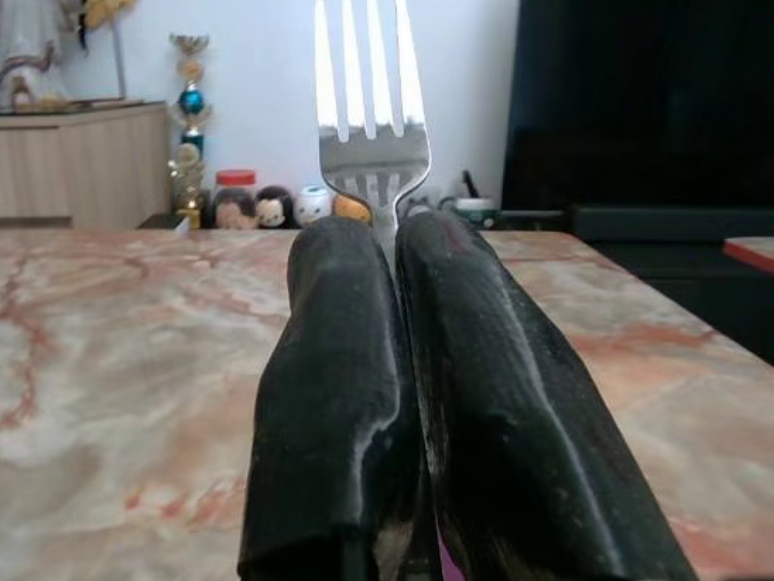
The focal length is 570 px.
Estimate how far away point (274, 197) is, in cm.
140.5
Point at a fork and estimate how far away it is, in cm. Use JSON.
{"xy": [373, 168], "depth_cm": 11.7}
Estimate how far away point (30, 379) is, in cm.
41.8
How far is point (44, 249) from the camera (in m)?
0.74
